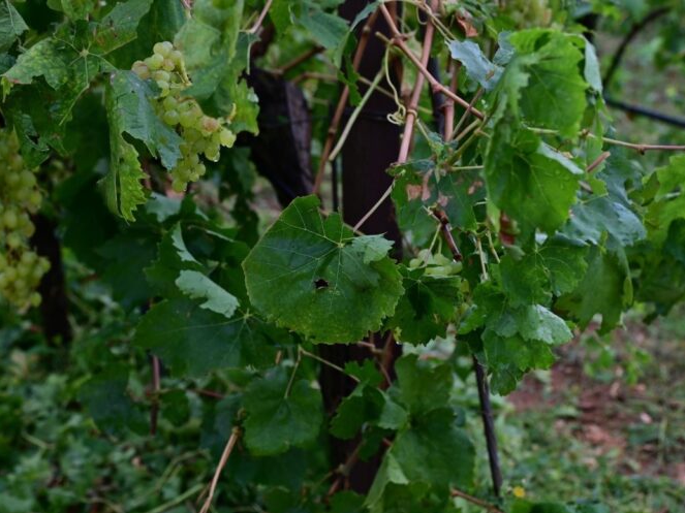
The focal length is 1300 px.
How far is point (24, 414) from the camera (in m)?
2.135
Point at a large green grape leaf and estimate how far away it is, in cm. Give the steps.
Location: (321, 277)
Edges: (255, 246), (394, 310)
Apparent size = √((394 - 255)² + (310 - 246)²) = 153 px
True size ≈ 12.9 cm
Distance from the camera = focal length · true size / apparent size = 1300 · 12.9 / 153 = 109.6 cm
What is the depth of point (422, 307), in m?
1.125
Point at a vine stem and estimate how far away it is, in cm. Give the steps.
Location: (343, 103)
Edges: (312, 192), (376, 10)
Apparent size = √((376 - 312)² + (192 - 10)²) = 193 px
True size ≈ 21.3 cm
Distance from the camera = focal length · true size / apparent size = 1300 · 21.3 / 193 = 143.5 cm
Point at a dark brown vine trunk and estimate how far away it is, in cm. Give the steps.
Location: (52, 283)
Edges: (42, 215), (60, 344)
Apparent size = √((60 - 42)² + (344 - 215)²) = 130 px
True size ≈ 22.5 cm
Distance from the camera = focal length · true size / apparent size = 1300 · 22.5 / 130 = 225.0 cm
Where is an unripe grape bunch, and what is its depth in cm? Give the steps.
Location: (184, 115)
Edges: (155, 44), (206, 170)
Apparent size = √((206 - 155)² + (170 - 44)²) = 136 px
True size ≈ 11.3 cm
Distance from the camera = focal length · true size / apparent size = 1300 · 11.3 / 136 = 108.0 cm
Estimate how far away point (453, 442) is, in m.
1.318
